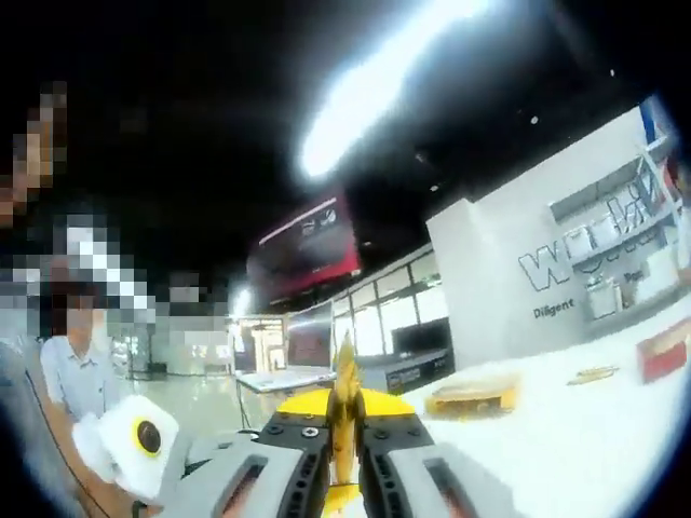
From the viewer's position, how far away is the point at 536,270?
1.901 meters

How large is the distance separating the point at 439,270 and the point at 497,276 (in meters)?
0.829

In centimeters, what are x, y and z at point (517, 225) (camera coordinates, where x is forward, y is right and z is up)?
(209.0, 199.6, 64.3)

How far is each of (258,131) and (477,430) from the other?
89.08 inches

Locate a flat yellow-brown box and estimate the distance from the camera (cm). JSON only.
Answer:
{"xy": [471, 395], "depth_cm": 42.5}

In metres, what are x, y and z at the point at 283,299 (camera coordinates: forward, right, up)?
(0.896, -0.250, -0.077)

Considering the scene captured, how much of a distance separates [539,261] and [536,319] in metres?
0.638

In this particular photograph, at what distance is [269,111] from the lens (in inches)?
56.76

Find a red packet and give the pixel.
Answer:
(665,348)

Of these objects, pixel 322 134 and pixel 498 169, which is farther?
pixel 498 169

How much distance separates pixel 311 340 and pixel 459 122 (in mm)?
2491

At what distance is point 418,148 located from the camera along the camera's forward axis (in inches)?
84.15

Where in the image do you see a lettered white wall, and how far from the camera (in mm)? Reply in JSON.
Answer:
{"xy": [518, 270], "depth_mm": 2078}

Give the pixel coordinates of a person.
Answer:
(70,372)

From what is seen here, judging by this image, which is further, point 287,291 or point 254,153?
point 254,153

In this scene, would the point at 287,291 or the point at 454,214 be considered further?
the point at 454,214

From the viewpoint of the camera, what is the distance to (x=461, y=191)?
2.727 m

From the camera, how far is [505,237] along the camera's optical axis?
222.0 cm

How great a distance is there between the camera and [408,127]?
1.885 metres

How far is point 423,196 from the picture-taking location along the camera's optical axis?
289.4cm

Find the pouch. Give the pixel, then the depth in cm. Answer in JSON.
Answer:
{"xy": [346, 400], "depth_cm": 10.3}

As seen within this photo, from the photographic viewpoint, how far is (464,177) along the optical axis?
254.2cm

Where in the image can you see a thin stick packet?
[595, 375]
